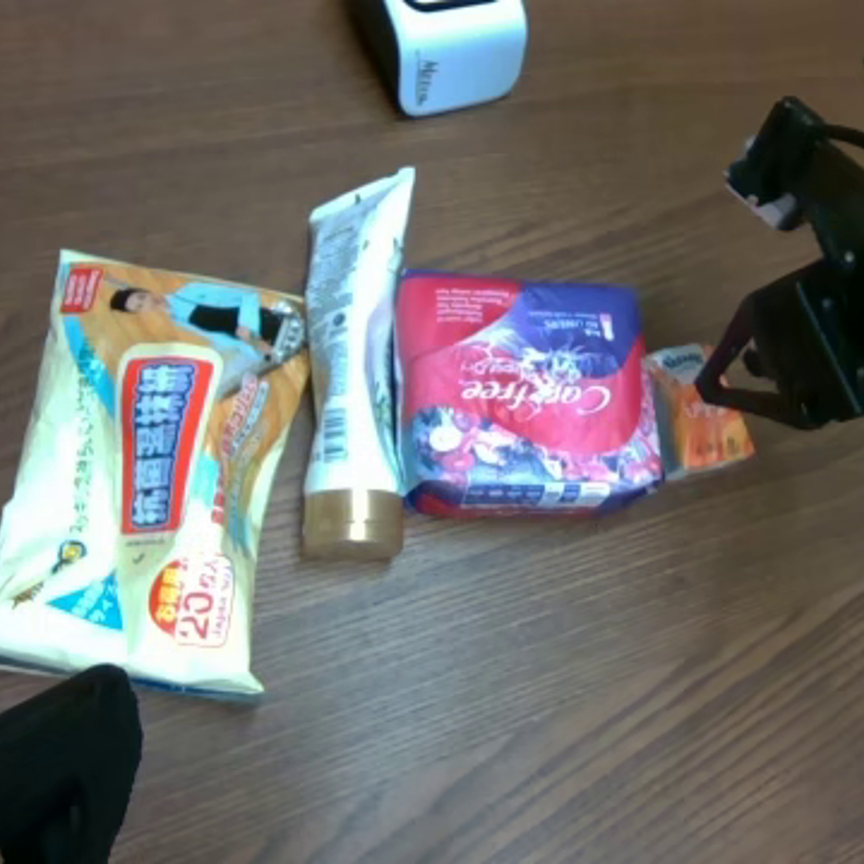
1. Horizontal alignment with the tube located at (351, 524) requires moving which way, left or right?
left
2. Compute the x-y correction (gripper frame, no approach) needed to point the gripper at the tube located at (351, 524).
left: 8.2 cm and down: 12.1 cm
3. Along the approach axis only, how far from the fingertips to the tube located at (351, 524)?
23.0 cm
